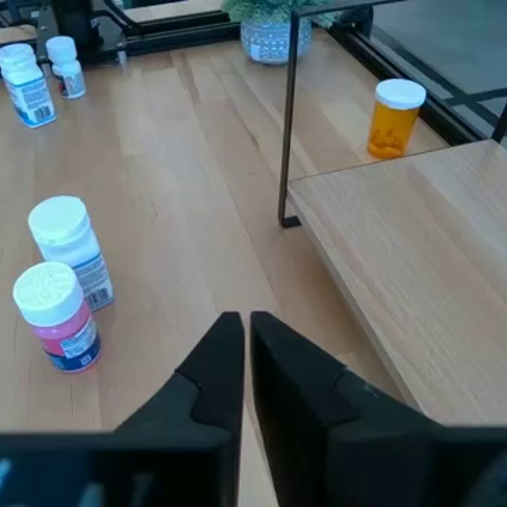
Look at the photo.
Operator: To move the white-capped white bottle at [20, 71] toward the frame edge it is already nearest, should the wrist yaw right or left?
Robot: right
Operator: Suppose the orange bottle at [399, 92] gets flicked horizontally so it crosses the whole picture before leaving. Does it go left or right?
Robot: left
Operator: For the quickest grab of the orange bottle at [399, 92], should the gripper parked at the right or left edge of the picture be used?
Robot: right
